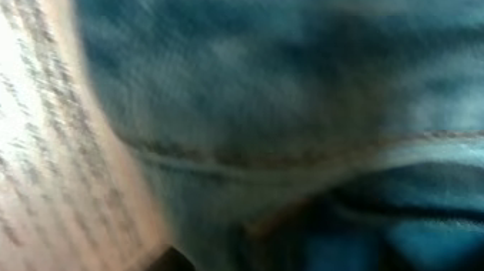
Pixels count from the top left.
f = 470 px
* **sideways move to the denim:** 2.5 cm right
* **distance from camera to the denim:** 8.7 cm
